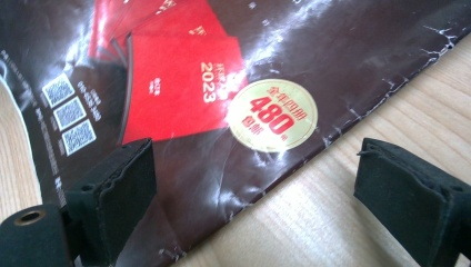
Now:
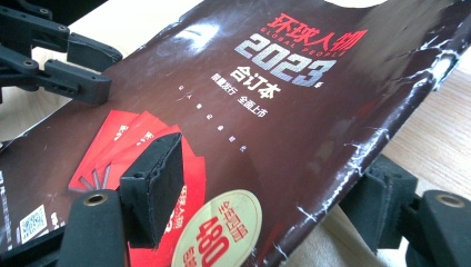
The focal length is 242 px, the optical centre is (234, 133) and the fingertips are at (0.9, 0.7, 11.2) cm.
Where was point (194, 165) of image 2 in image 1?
[228, 44]
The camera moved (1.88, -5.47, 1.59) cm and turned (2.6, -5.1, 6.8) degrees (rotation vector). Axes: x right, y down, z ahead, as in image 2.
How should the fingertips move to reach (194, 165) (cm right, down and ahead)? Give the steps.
Same point in image 1: (228, 44)
Lens distortion: small
With the camera's turn undone = (228, 44) rotated by (-2.6, 5.1, -6.8) degrees = (240, 56)
Disparity in y = 56 - 165 = -109 px
Pixels from centre = 56 - 133 = -77 px
Depth = (focal length × move down - pixels from centre × move ahead) / disparity = (242 × (-5.47) - (-77) × 1.59) / (-109) = (-1323.74 - (-122.43)) / (-109) = -1201.31 / (-109) = 11.0 cm
Right of the camera = (x - centre x) × depth / focal length = (194 - 234) × 11.0 / 242 = -1.8 cm
Down from the camera = (y - centre y) × depth / focal length = (165 - 133) × 11.0 / 242 = 1.5 cm
From the fingertips = (right, down, depth) - fingertips = (-1.8, 1.5, 11.0) - (0.9, 0.7, 11.2) = (-2.7, 0.8, -0.2) cm
Between the fingers? maybe
